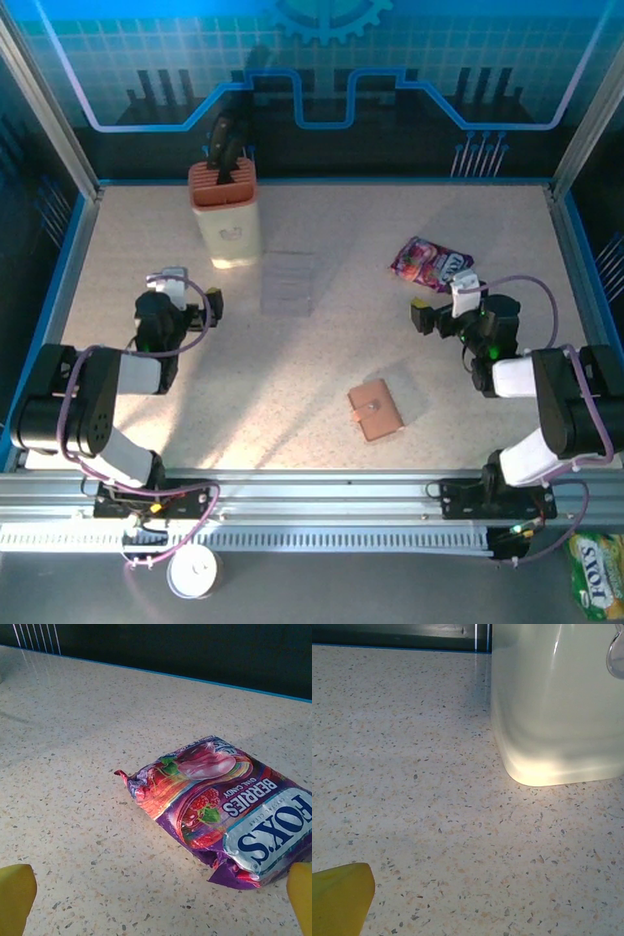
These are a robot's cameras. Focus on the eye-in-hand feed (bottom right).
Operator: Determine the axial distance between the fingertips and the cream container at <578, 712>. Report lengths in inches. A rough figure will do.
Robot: 4 inches
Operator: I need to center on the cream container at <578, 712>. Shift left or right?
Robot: Right
